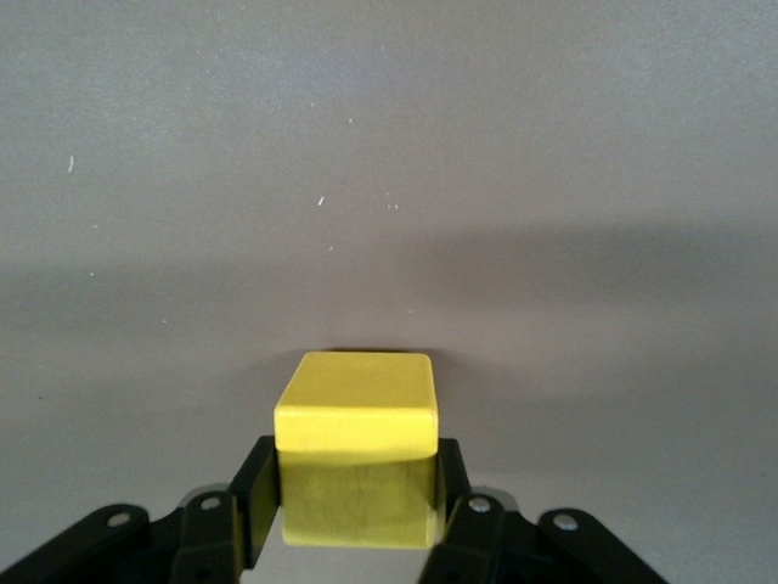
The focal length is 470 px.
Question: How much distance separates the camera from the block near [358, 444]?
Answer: Estimated at 14.1 cm.

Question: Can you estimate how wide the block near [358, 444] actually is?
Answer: Looks like 4.9 cm.

